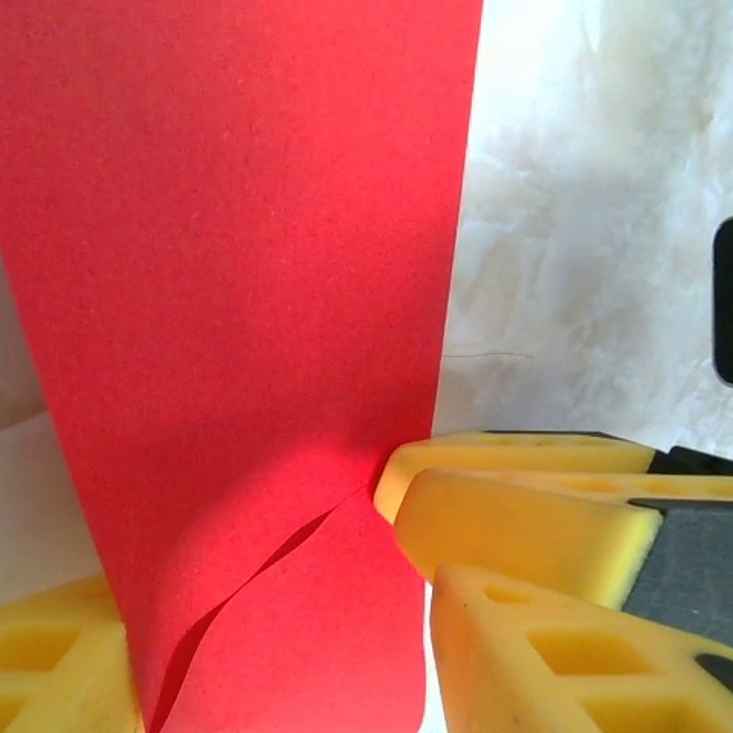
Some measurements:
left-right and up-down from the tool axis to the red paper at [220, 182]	1.3 cm left, then 5.8 cm up
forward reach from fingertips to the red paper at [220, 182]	2.4 cm
